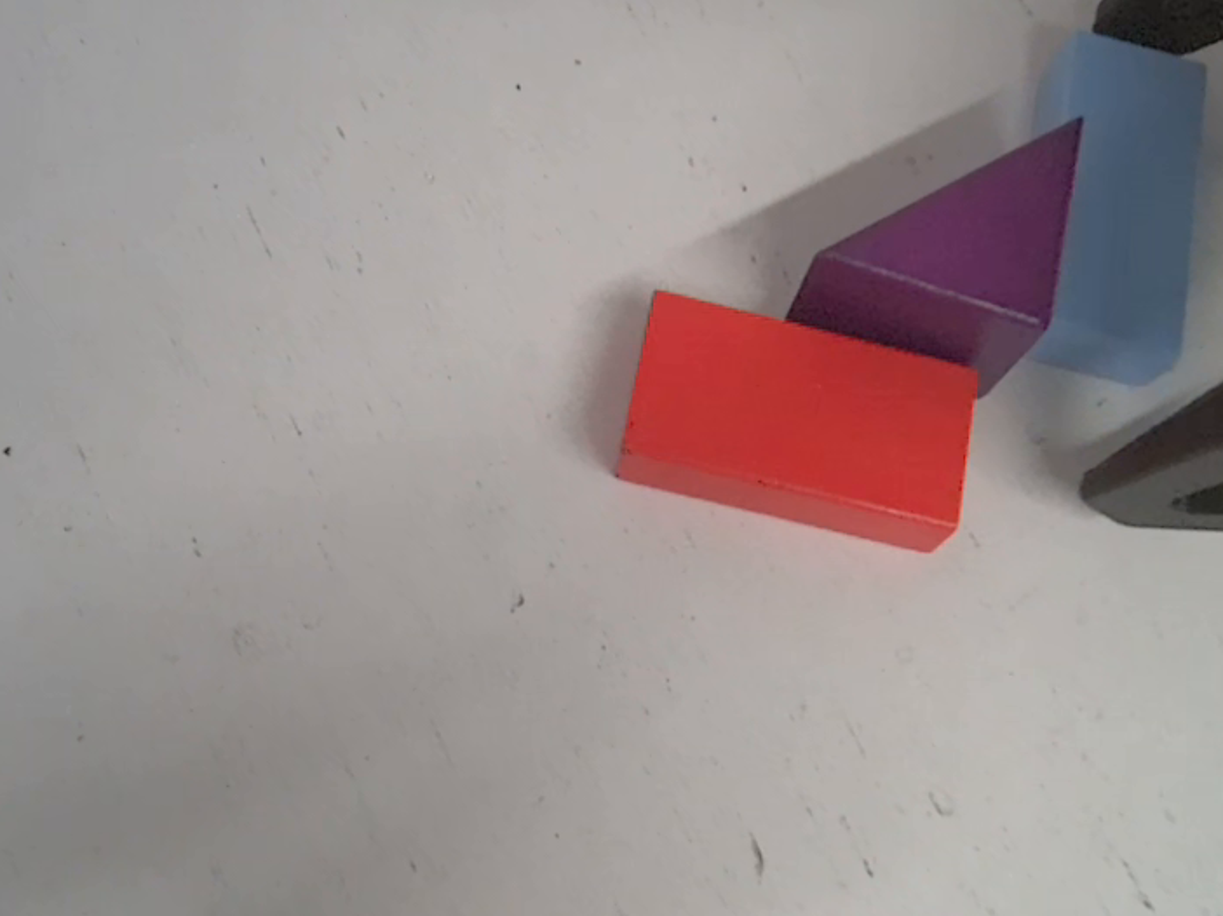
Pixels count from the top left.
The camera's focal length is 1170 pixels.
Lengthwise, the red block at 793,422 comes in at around 5.8 centimetres.
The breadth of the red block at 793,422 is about 3.1 centimetres.
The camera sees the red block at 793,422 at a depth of 20.1 centimetres.
